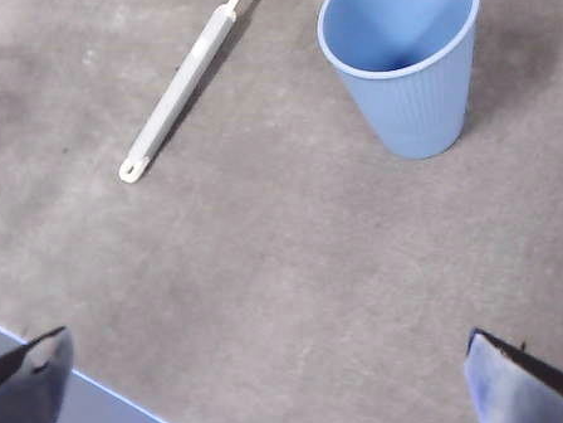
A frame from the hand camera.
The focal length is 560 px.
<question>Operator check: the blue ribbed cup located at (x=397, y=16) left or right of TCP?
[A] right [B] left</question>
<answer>[A]</answer>
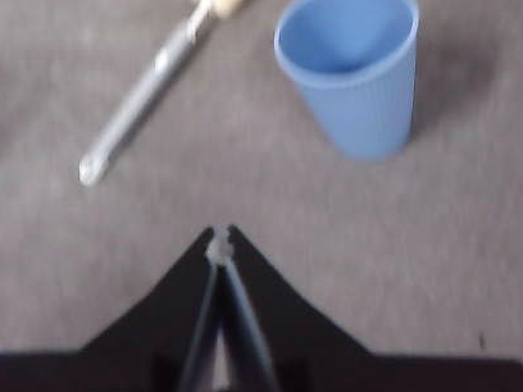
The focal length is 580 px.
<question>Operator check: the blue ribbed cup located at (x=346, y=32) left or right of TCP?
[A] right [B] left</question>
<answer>[A]</answer>
